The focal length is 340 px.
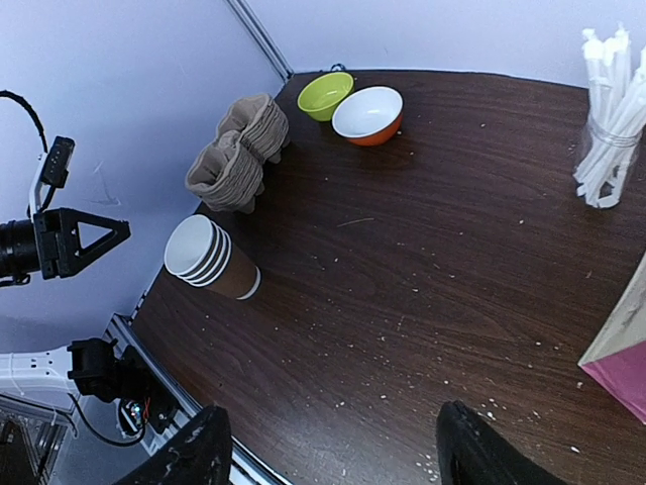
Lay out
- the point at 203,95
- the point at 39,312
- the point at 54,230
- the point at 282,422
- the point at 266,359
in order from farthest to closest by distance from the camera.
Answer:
the point at 203,95 > the point at 39,312 > the point at 266,359 > the point at 282,422 > the point at 54,230

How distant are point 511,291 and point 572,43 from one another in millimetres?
404

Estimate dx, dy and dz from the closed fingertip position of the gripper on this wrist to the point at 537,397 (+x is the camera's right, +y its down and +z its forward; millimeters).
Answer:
(214, 108, 190)

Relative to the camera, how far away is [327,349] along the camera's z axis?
41.4cm

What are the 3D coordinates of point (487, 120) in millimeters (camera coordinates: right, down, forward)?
(247, -184, 471)

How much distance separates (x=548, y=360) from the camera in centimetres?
29.4

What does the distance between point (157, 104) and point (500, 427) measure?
77.2 cm

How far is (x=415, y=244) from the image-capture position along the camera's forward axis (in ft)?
1.41

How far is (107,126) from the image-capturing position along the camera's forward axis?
1.752ft

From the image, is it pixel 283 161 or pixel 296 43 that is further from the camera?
pixel 296 43

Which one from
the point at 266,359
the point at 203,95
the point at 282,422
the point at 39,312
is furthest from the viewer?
the point at 203,95

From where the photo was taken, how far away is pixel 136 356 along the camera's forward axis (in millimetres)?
544

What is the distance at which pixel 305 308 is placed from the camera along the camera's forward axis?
45.6cm

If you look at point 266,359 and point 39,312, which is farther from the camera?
point 39,312

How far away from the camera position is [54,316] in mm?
525

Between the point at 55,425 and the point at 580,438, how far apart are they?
1.03 metres

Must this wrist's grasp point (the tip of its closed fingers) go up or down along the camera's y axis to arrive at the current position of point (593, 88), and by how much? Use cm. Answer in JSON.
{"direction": "up", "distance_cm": 18.9}

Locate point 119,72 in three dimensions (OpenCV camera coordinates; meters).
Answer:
(-0.396, -0.318, 0.516)

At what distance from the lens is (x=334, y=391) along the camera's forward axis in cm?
38.2

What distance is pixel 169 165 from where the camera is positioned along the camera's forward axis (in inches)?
26.29

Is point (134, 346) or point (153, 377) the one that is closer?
point (153, 377)

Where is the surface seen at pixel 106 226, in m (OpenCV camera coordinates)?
(-0.227, -0.013, 0.302)

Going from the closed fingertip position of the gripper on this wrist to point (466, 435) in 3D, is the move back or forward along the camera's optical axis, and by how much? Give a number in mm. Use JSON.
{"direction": "back", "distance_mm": 22}

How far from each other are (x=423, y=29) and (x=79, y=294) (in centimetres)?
83.9

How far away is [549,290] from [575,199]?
0.425 feet

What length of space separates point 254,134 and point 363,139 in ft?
0.59

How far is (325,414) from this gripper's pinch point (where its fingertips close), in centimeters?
31.9
